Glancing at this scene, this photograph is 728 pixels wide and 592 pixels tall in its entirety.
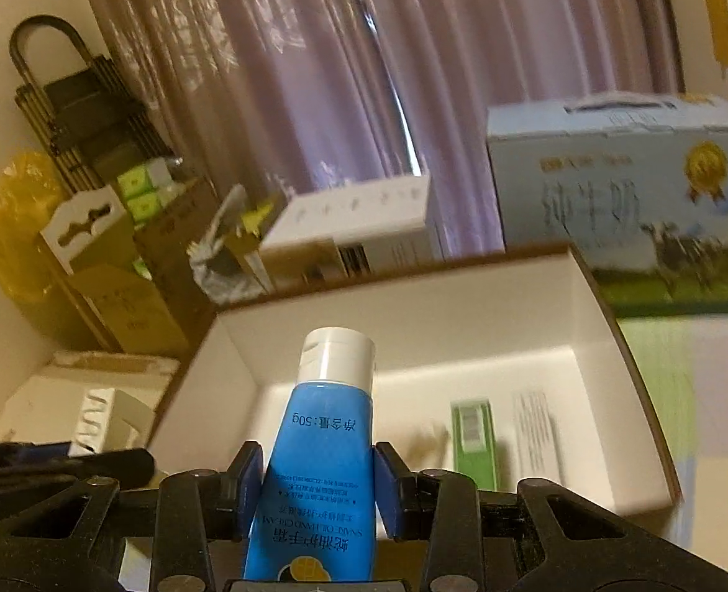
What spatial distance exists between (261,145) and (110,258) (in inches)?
26.47

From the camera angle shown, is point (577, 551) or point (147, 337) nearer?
point (577, 551)

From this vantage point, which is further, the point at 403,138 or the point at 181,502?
the point at 403,138

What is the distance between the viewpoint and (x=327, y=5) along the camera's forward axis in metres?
1.19

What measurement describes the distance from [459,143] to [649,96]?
3.292 ft

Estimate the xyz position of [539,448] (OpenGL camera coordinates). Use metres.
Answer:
(0.125, -0.103, -0.299)

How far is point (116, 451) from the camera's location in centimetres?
17.6

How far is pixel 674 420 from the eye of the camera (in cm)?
31.7

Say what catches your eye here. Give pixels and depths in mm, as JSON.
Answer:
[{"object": "box", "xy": [624, 360], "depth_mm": 255}, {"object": "blue hand cream tube", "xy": [325, 446], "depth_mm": 128}]

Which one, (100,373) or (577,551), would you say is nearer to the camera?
(577,551)

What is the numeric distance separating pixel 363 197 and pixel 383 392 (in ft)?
0.70

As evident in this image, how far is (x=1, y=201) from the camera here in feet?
3.57

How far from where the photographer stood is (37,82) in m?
1.29

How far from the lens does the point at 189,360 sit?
0.39 metres

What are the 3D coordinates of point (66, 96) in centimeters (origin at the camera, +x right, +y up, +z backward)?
(-108.4, 78.8, -137.6)

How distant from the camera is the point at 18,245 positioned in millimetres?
1120

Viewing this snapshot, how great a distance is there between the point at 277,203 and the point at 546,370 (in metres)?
0.84

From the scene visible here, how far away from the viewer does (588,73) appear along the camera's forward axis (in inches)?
41.45
